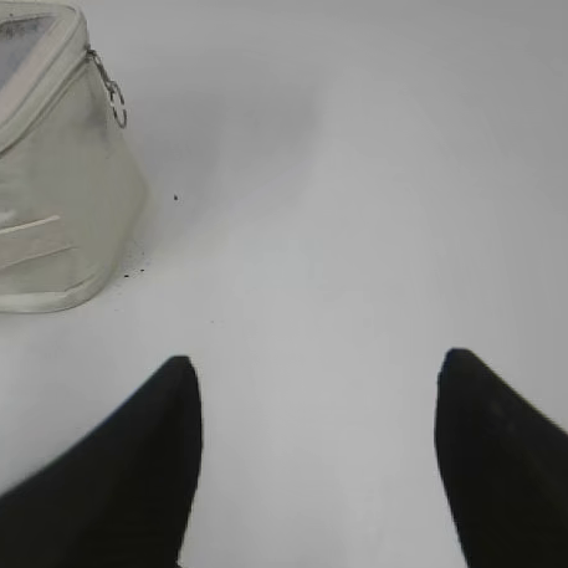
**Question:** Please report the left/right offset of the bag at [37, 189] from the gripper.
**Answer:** 14.0 cm to the left

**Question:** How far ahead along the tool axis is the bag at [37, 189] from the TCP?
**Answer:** 20.7 cm

